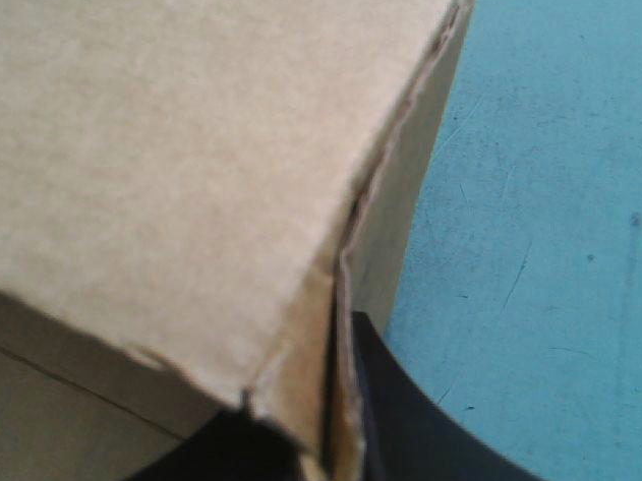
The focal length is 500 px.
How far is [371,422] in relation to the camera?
2.98 inches

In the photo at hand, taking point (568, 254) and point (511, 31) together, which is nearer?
point (568, 254)

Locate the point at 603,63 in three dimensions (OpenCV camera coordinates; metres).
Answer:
(0.195, -0.122, 0.344)

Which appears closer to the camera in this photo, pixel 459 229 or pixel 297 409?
pixel 297 409

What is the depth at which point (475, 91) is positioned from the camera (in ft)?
1.113

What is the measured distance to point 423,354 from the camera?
0.859 feet

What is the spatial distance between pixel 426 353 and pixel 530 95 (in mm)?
192

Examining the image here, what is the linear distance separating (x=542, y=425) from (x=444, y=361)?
0.052 meters

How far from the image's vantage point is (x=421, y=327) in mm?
268

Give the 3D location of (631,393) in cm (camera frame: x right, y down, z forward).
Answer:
(15.1, 7.4, 25.1)

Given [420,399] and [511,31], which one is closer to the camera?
[420,399]

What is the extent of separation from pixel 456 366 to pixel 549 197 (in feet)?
0.392

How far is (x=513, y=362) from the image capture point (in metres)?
0.259

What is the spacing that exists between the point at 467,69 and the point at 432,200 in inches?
4.39

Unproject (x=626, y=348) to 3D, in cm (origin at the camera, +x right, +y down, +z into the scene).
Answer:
(15.4, 5.4, 26.0)

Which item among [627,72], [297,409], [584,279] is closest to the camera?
[297,409]

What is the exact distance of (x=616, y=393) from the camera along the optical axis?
251 millimetres

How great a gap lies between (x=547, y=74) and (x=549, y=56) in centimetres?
1.7

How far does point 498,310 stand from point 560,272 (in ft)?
0.141

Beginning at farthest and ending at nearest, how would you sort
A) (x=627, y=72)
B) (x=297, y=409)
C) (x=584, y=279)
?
1. (x=627, y=72)
2. (x=584, y=279)
3. (x=297, y=409)

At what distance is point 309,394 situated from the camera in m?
0.089

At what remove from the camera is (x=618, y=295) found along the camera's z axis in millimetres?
272

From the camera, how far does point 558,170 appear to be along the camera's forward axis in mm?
308
